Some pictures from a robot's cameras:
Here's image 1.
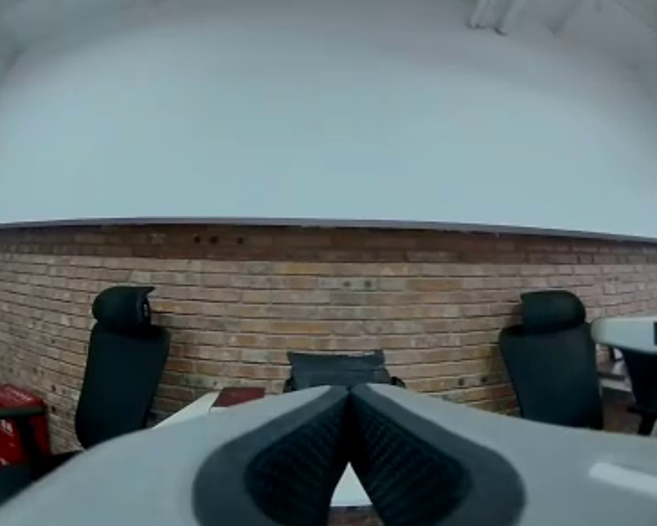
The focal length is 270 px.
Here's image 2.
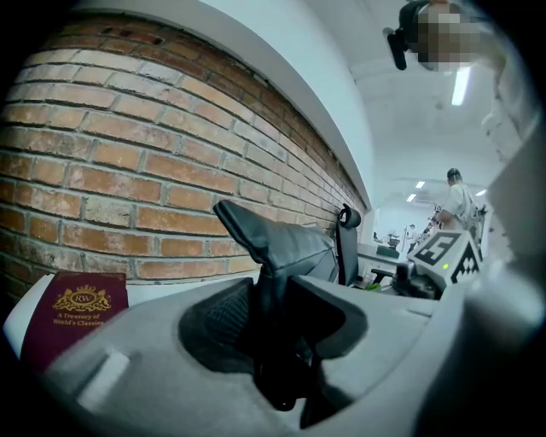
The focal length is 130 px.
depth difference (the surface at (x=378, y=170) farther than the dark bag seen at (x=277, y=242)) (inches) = 59.8
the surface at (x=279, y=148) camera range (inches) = 17.8
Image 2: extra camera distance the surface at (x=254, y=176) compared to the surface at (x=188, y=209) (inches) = 4.7
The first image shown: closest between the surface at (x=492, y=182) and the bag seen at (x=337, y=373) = bag seen at (x=337, y=373)
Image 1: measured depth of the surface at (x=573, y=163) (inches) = 40.7
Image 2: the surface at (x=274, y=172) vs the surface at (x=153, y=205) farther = surface at (x=274, y=172)
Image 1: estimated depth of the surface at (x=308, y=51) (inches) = 45.0
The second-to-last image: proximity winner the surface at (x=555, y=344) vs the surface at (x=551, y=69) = surface at (x=555, y=344)
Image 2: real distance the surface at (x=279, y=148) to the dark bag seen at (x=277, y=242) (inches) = 17.4
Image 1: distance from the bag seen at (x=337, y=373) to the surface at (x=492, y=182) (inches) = 38.4
